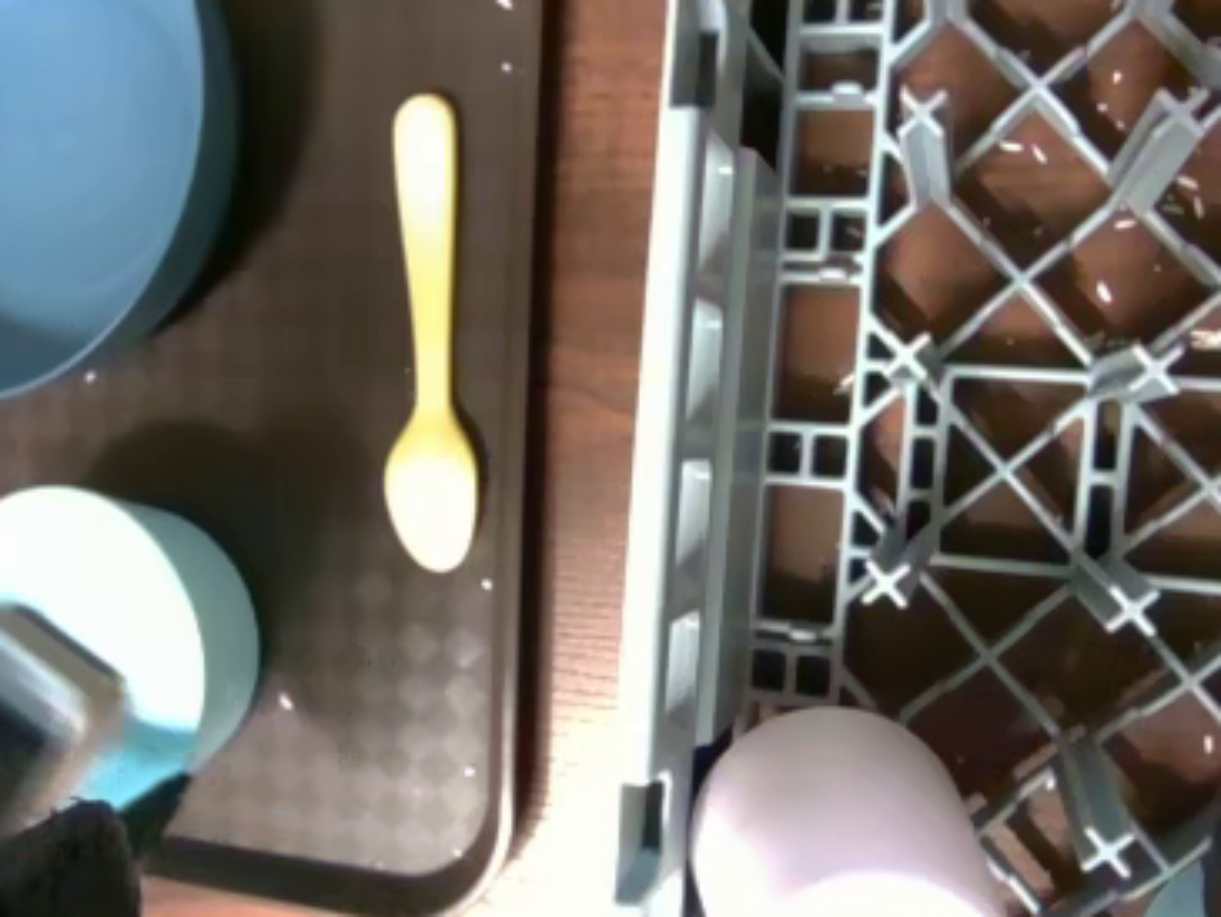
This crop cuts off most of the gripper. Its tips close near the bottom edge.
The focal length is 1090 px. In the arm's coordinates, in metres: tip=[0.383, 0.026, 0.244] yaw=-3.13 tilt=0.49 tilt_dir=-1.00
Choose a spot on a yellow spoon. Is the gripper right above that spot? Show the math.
Yellow spoon: at (433, 476)
Spot straight below the gripper: (872, 597)
Gap right in the picture ~ -0.148 m
Gap up in the picture ~ 0.036 m
Picture right, in the arm's axes = (cos(yaw), sin(yaw)) = (cos(-3.13), sin(-3.13)) = (-1.000, -0.012)
Picture up, in the arm's axes = (-sin(yaw), cos(yaw)) = (0.012, -1.000)
Move = gap right * picture right + gap up * picture up = -0.148 * (-1.000, -0.012) + 0.036 * (0.012, -1.000) = (0.148, -0.034) m
New position = tip + move = (0.383, 0.026) + (0.148, -0.034) = (0.531, -0.008) m
Length of the move = sqrt(0.148**2 + (-0.034)**2) = 0.152 m
Lined up (within 0.02 m)? 0.152 >= 0.02, so no
